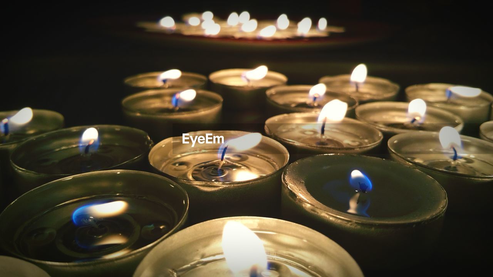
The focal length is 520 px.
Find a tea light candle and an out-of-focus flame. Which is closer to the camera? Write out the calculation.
Tea light candle: at (366, 207), depth ~ 11.5 cm
Out-of-focus flame: at (243, 250), depth ~ 9.1 cm
Compare the depths: 9.1 < 11.5
Closer to the camera: out-of-focus flame
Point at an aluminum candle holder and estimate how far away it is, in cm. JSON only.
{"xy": [275, 240], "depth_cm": 10.3}
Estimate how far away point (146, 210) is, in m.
0.118
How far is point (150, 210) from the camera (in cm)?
11.8
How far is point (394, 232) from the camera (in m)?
0.100
